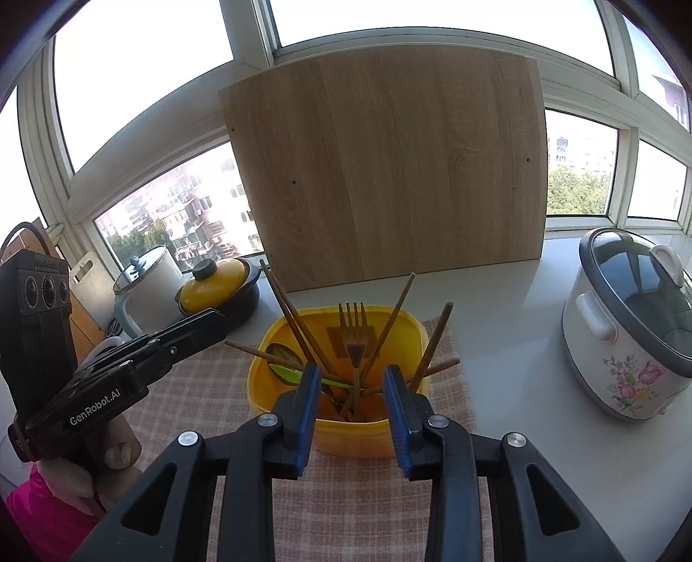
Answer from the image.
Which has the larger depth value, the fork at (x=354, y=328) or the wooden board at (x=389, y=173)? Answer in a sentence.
Ranking the fork at (x=354, y=328) and the wooden board at (x=389, y=173) by depth, the farther comes out as the wooden board.
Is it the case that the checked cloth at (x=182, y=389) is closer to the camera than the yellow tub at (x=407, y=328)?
nope
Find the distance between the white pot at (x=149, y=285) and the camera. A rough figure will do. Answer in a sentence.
The distance from the camera to the white pot at (x=149, y=285) is 440 mm.
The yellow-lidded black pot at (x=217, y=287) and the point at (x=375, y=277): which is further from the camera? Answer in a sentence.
Between the yellow-lidded black pot at (x=217, y=287) and the point at (x=375, y=277), the object deeper in the scene is the point at (x=375, y=277).
